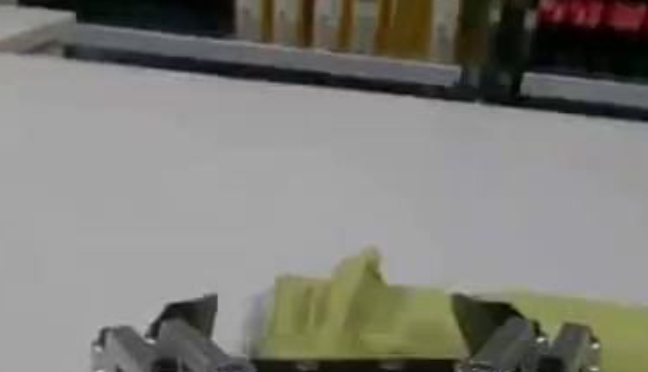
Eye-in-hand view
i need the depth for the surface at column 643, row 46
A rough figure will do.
about 111 centimeters
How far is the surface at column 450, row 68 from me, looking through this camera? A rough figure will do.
about 109 centimeters
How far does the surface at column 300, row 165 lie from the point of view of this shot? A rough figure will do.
about 41 centimeters
